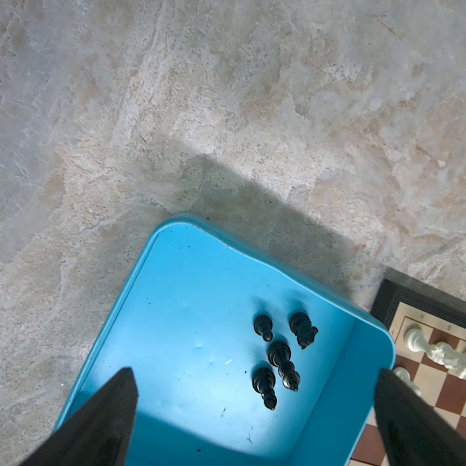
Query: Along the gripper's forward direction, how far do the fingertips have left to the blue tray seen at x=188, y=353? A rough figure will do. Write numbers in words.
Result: ten centimetres
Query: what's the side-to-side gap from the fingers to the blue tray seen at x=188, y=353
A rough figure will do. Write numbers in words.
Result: left by five centimetres
